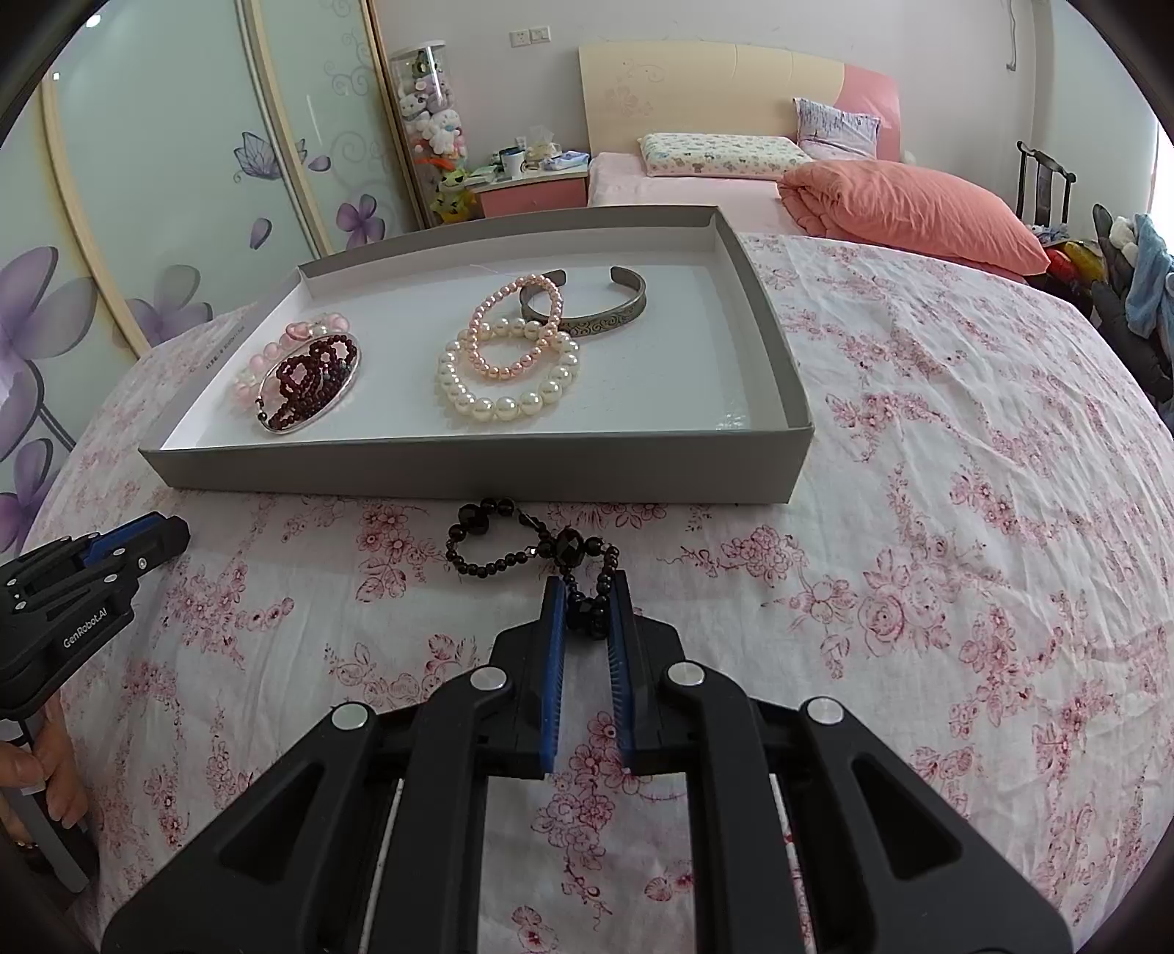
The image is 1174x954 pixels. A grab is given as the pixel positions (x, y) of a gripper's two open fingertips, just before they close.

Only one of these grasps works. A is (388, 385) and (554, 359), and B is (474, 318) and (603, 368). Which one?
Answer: B

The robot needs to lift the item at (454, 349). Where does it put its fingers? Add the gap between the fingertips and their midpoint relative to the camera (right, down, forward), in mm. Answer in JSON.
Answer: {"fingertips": [[436, 358], [594, 365]], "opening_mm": 80, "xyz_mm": [-35, -52, 199]}

